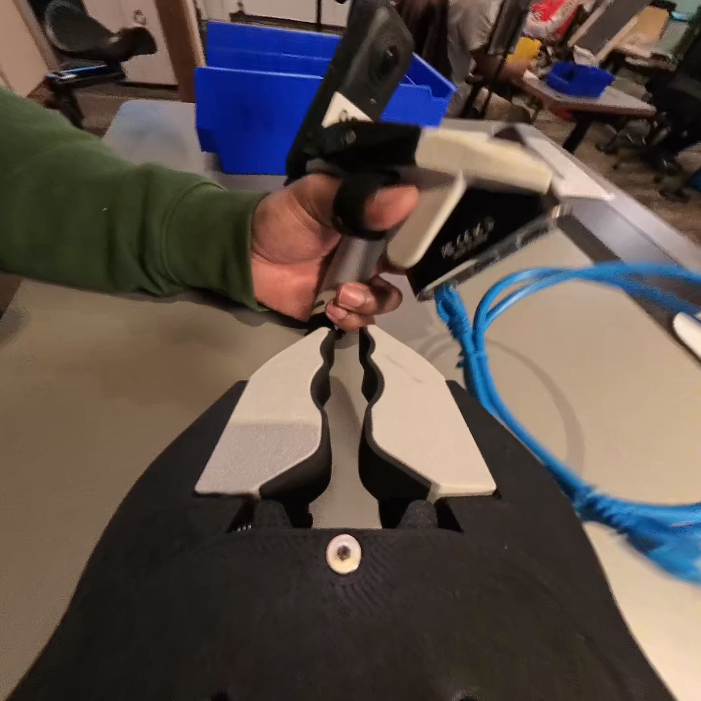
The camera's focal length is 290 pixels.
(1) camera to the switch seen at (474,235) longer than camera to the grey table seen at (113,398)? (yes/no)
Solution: no
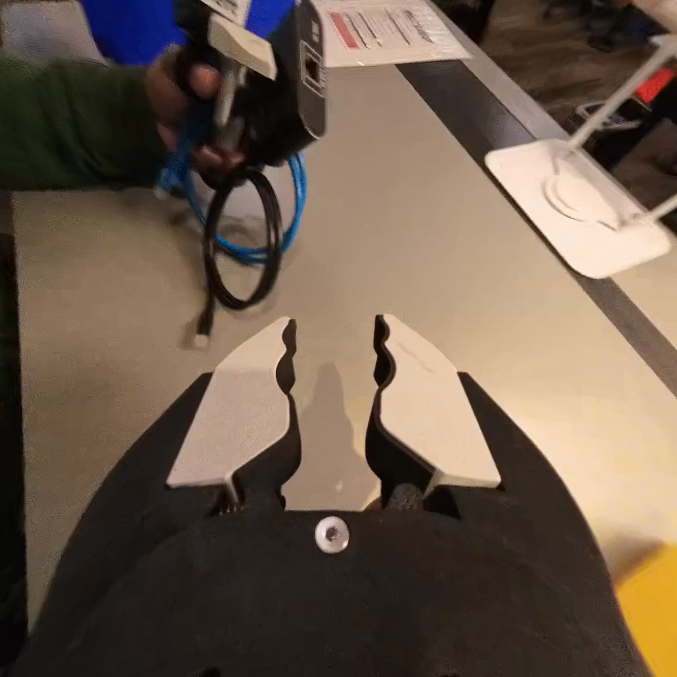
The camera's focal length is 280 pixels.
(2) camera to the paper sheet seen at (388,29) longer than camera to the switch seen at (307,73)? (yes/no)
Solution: yes
